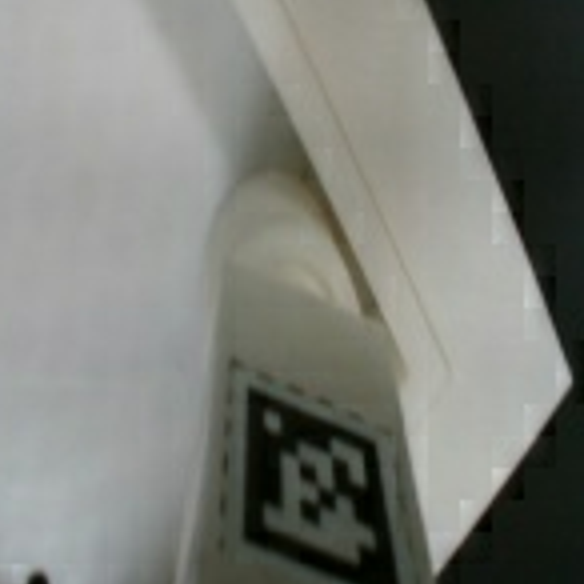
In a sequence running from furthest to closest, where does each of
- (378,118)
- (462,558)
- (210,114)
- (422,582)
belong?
(462,558) → (210,114) → (378,118) → (422,582)

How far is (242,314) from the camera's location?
0.341 ft

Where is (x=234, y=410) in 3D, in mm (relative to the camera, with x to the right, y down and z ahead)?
(-8, 9, 89)

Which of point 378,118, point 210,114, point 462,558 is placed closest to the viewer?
point 378,118

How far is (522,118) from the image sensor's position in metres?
0.16

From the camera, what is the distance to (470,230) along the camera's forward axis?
0.13 meters

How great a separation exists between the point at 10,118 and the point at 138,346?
41 millimetres

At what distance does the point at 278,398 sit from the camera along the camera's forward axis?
0.10 metres

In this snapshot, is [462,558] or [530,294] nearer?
[530,294]

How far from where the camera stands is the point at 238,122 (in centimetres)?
14.7

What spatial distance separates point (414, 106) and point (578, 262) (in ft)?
0.23

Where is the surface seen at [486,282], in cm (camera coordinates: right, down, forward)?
(4.1, -0.1, 13.5)

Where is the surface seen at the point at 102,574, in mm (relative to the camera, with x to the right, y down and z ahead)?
(-49, 41, 163)

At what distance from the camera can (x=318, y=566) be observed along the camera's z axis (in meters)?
0.08

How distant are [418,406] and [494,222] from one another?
0.088ft

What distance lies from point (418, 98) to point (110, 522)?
0.10 metres

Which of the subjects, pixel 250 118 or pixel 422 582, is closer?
pixel 422 582

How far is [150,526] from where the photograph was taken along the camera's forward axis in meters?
0.16

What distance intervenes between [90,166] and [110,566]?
0.06 meters

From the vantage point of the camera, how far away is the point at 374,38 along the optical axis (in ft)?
0.40

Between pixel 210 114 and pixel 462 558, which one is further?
pixel 462 558

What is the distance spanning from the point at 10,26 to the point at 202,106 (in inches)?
1.66

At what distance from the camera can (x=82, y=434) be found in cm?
15.5
